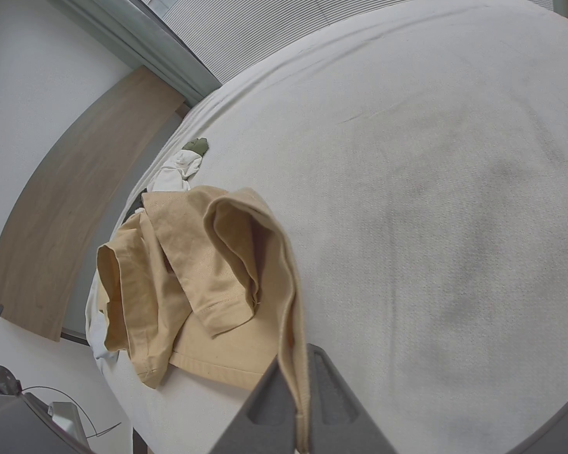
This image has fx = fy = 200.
Estimate how far the spot at pixel <189, 317> lies from the spot at pixel <379, 248> in the physical scene.
[A] 7.1in
[B] 4.6in
[C] 3.0in
A
Which is at less depth: the spot at pixel <345, 266> or the spot at pixel <189, 317>?
[A] the spot at pixel <345, 266>
[B] the spot at pixel <189, 317>
A
Which of the two, the spot at pixel <379, 248> or the spot at pixel <135, 378>, is further from the camera?
[A] the spot at pixel <135, 378>
[B] the spot at pixel <379, 248>
A
How much distance separates the camera from the spot at pixel <228, 183>?
[A] 1.5in
[B] 3.1in
[C] 6.1in
[D] 12.2in
D
The spot at pixel <460, 192> and the spot at pixel <189, 70>: which of them is farther from the lens?
[A] the spot at pixel <460, 192>
[B] the spot at pixel <189, 70>
B
